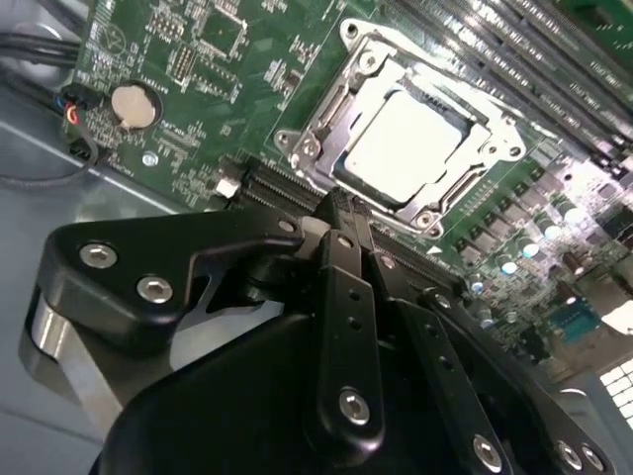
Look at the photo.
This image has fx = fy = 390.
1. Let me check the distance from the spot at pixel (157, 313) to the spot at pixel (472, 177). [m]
0.163
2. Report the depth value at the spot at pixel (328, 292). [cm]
8.8
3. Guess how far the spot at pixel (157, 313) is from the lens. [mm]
66
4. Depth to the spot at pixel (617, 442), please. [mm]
192
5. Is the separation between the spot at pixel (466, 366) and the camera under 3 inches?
no
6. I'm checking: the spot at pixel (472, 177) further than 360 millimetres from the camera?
no
